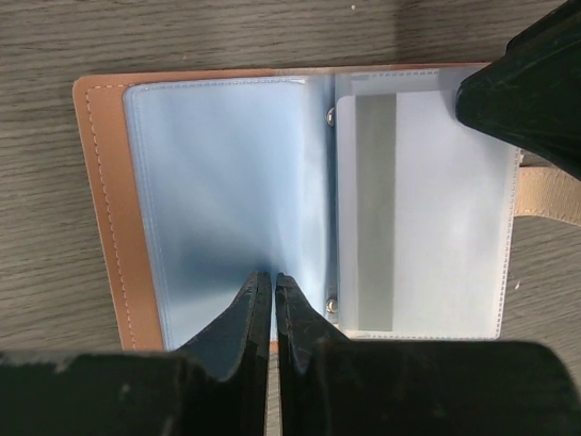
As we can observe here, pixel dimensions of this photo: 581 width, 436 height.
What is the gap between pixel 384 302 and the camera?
16.0 cm

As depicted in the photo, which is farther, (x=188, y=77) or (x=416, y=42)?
(x=416, y=42)

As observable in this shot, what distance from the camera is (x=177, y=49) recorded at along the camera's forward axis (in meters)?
0.128

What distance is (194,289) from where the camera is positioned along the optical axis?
142mm

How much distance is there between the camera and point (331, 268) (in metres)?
0.158

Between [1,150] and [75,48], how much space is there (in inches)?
1.45

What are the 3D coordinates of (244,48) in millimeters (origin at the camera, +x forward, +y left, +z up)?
(134, 15, 54)

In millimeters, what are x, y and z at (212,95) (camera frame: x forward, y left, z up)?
(127, 24, 37)

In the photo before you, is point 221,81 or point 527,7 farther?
point 527,7

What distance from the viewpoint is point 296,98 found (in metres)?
0.135

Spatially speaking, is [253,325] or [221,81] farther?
[221,81]

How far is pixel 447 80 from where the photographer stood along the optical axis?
0.142m

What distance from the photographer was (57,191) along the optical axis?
12.8 centimetres

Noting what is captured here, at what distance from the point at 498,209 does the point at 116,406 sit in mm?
154

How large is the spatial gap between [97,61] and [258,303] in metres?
0.085

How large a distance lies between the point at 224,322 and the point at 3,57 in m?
0.096

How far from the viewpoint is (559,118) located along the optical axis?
105 mm
